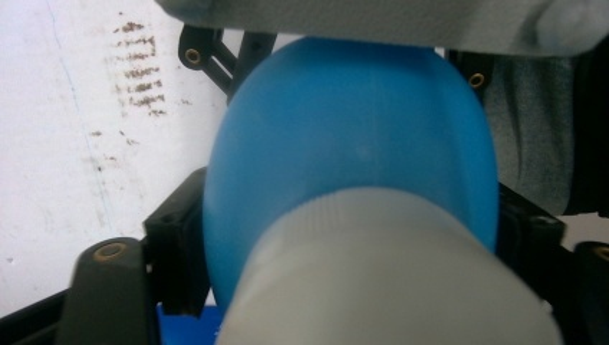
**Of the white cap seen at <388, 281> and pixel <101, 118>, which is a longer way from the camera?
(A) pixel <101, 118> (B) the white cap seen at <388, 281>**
(A)

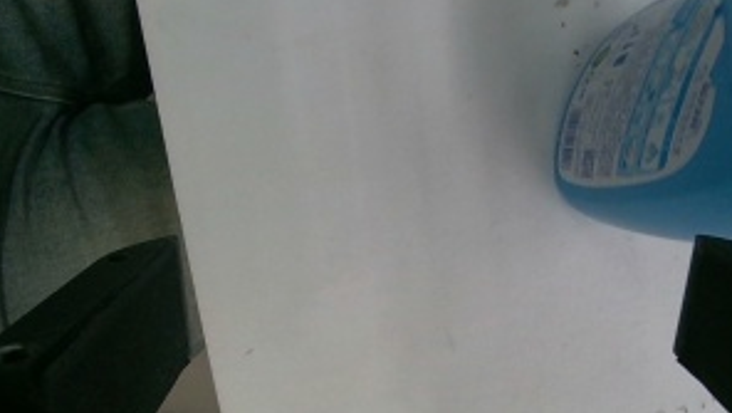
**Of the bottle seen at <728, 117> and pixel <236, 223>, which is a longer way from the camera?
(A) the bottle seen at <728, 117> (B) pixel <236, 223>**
(B)

